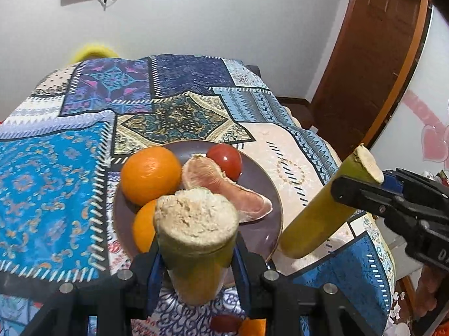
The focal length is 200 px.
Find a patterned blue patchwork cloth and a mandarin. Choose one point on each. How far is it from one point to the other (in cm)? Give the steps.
Patterned blue patchwork cloth: at (28, 225), depth ≈ 16.9 cm
Mandarin: at (150, 174), depth ≈ 18.4 cm
Offset in the image plane ≈ 16.5 cm
Depth offset = 18.4 - 16.9 = 1.5 cm
Total distance = sqrt(offset in the image plane^2 + depth offset^2) = sqrt(16.5^2 + 1.5^2) = 16.6 cm
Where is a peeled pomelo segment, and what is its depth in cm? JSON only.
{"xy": [201, 171], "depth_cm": 20.2}
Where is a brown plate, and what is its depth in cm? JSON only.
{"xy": [261, 233], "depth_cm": 21.3}
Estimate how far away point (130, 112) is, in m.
0.360
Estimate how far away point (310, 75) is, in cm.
164.4
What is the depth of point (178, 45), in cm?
106.5
